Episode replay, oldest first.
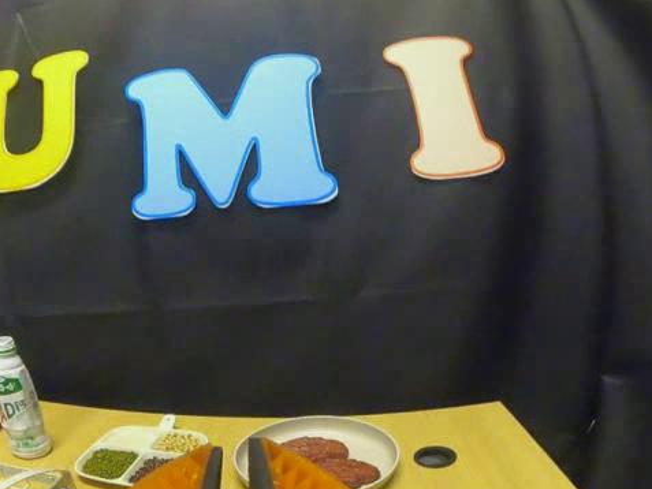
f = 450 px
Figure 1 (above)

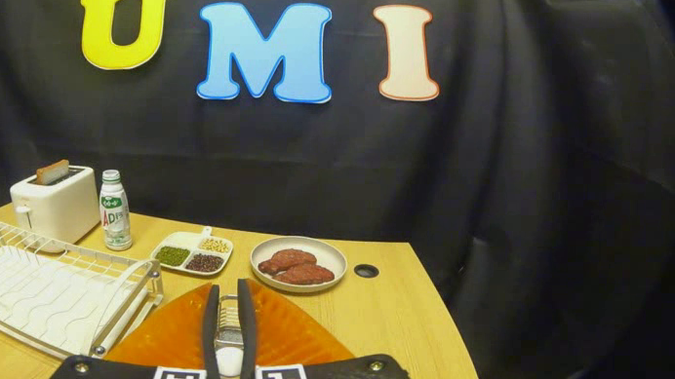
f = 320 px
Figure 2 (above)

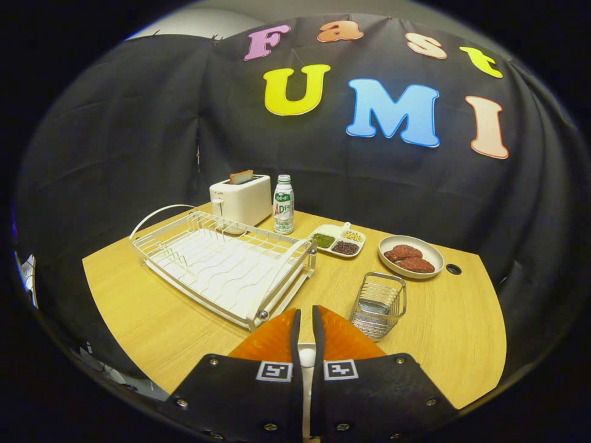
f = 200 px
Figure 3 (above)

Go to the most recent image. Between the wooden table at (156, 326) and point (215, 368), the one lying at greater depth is the wooden table at (156, 326).
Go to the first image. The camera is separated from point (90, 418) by 0.593 m.
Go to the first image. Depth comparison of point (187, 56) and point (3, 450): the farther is point (187, 56).
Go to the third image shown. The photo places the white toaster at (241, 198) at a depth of 0.558 m.
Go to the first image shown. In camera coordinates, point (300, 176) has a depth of 0.719 m.
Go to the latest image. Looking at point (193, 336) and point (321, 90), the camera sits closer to point (193, 336).
